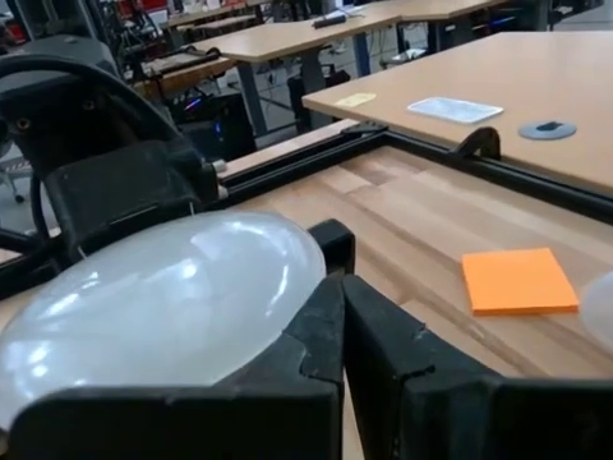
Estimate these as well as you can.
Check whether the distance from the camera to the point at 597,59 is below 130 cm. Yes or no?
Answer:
Yes.
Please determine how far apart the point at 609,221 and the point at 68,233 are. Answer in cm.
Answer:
45 cm.
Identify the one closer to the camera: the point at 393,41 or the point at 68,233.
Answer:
The point at 68,233.
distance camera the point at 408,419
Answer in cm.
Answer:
6 cm.
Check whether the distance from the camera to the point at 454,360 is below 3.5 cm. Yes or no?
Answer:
No.
